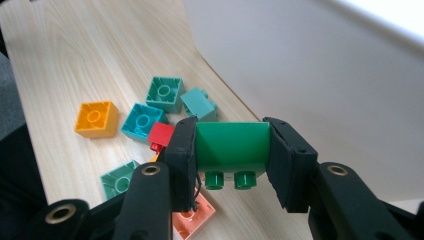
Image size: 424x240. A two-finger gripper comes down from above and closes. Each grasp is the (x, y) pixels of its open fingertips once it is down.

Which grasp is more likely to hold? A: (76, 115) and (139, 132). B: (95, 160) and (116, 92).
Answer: B

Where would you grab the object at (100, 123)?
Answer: [[87, 153], [106, 98]]

